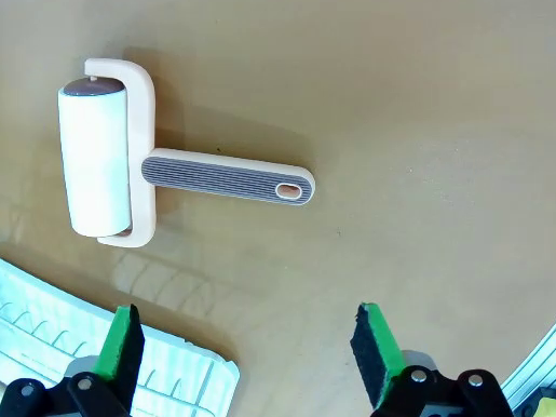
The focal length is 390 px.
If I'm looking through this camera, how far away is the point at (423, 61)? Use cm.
20.9 cm.

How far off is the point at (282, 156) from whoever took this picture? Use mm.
256 mm.

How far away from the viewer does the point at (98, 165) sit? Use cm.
22.0 cm.

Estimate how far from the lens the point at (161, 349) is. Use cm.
33.9 cm.

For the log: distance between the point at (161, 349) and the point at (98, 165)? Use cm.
19.8 cm.

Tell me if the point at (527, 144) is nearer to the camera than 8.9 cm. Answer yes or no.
No.

